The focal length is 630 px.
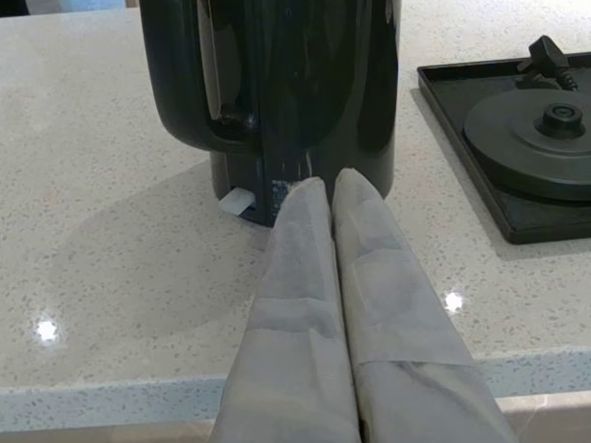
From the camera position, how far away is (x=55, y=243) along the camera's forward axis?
0.436m

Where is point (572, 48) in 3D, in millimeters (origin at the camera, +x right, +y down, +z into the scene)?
(278, -175, 647)

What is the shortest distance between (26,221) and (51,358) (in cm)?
14.2

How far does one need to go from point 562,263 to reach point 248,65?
0.758ft

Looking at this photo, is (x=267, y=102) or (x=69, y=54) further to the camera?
(x=69, y=54)

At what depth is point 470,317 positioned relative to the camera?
14.49 inches

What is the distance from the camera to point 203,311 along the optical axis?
14.88 inches

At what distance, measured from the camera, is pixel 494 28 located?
0.697 m

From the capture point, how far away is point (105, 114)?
1.900 ft

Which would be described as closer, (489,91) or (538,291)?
(538,291)

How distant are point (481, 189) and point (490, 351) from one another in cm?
14.9

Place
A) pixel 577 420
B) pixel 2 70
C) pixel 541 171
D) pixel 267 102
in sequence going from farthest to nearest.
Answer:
1. pixel 577 420
2. pixel 2 70
3. pixel 541 171
4. pixel 267 102

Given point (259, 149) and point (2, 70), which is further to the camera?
point (2, 70)

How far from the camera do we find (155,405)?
346mm

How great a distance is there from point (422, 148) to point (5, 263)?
0.327 meters

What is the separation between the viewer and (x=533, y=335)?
1.168 ft

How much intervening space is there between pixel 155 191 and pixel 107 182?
0.143 feet

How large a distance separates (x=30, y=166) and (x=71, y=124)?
0.070 m

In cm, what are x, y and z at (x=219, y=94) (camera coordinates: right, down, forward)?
(-4.7, -7.7, 38.1)

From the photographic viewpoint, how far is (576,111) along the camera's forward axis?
0.487 metres

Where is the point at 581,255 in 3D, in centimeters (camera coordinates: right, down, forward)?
(18.2, 2.2, 40.9)

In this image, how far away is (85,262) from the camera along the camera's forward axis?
418 millimetres

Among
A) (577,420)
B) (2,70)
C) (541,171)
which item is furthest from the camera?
(577,420)
